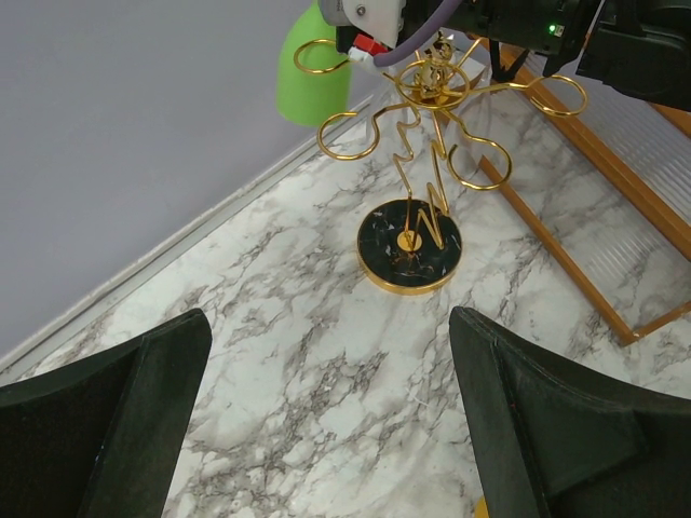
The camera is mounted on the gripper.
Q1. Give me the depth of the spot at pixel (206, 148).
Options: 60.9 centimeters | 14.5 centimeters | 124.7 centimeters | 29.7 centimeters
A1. 60.9 centimeters

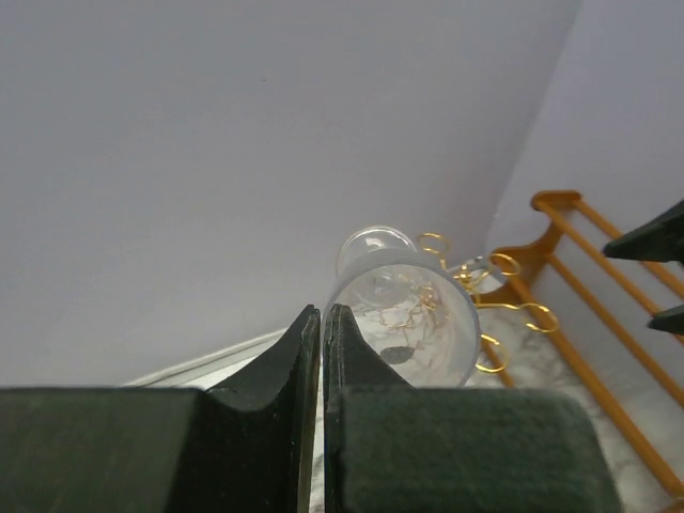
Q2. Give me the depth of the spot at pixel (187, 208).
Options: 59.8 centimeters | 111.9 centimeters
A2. 59.8 centimeters

